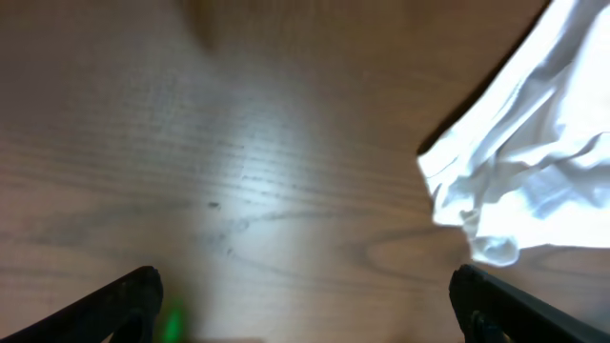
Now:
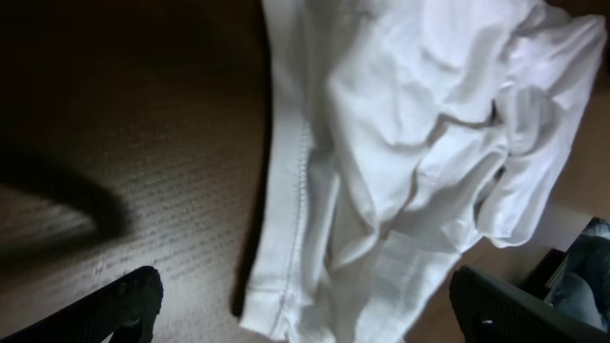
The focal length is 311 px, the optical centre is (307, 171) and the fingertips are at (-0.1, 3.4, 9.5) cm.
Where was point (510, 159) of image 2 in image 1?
out of view
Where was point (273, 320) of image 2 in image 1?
[438, 170]
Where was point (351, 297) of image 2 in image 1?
[502, 183]
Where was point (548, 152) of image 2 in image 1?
out of view
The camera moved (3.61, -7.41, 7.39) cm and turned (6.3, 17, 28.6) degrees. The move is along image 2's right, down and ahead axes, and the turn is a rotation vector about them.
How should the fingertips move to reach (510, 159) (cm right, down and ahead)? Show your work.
Match in image 1: out of view, so can't triangulate
Estimated depth ≈ 23.2 cm
Right of the camera ≈ 15.3 cm
Down from the camera ≈ -0.9 cm
From the fingertips = (right, down, depth) - fingertips = (15.3, -0.9, 23.2) - (-0.1, 3.4, 9.5) = (15.4, -4.3, 13.7) cm
Would closing now pinch that exact spot? no
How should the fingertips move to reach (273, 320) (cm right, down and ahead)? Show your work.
Match in image 1: (438, 170)
Lens distortion: small
Without the rotation = (438, 170) rotated by (-6.3, -17, -28.6) degrees = (335, 166)
Disparity in y = 166 - 320 = -154 px
Pixels from centre = 166 - 171 = -5 px
Depth = (focal length * move down - pixels from centre * move ahead) / disparity = (311 * (-7.41) - (-5) * 7.39) / (-154) = (-2304.51 - (-36.95)) / (-154) = -2267.56 / (-154) = 14.7 cm
Right of the camera = (x - centre x) * depth / focal length = (273 - 307) * 14.7 / 311 = -1.6 cm
Down from the camera = (y - centre y) * depth / focal length = (320 - 171) * 14.7 / 311 = 7.0 cm
From the fingertips = (right, down, depth) - fingertips = (-1.6, 7.0, 14.7) - (-0.1, 3.4, 9.5) = (-1.5, 3.6, 5.2) cm
Would closing now pinch that exact spot? no
